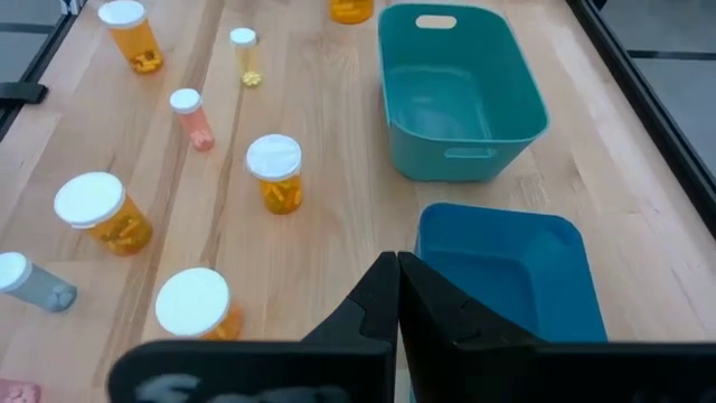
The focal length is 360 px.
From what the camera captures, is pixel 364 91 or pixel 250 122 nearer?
pixel 250 122

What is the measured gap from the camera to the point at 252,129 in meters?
0.394

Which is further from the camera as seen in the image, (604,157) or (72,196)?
(604,157)

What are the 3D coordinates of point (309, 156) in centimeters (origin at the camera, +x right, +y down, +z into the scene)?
(-5.3, -4.9, 38.0)

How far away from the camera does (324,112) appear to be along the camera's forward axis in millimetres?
415

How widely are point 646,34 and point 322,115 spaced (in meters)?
2.538

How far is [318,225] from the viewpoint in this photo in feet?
1.109

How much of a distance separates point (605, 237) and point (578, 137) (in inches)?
5.24

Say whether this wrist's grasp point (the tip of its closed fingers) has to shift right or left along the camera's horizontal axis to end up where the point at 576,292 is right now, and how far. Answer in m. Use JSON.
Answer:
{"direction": "right", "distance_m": 0.149}

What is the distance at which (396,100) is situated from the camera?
431mm

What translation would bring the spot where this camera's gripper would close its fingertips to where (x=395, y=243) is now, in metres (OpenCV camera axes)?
(0.022, 0.019, 0.225)

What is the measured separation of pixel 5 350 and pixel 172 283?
15.4cm

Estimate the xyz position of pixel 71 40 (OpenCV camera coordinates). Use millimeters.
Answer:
(-362, -203, 449)

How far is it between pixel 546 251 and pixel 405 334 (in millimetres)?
257

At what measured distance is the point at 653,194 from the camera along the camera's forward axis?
38.6 centimetres

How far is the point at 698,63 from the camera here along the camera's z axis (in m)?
1.975

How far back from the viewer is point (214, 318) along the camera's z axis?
8.86 inches

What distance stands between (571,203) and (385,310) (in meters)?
0.372

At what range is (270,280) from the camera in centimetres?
30.7

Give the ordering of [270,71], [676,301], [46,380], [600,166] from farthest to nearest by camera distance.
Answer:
1. [270,71]
2. [600,166]
3. [676,301]
4. [46,380]

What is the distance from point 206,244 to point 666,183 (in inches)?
19.07

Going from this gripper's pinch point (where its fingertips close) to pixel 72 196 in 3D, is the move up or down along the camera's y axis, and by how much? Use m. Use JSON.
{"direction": "up", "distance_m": 0.023}

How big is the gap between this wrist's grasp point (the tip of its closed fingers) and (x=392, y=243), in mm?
226

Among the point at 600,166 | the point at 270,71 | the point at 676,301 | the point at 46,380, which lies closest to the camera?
the point at 46,380

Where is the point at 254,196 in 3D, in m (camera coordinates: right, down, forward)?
(-0.102, -0.006, 0.350)

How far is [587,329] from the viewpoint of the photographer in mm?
248

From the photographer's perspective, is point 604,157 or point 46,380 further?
point 604,157
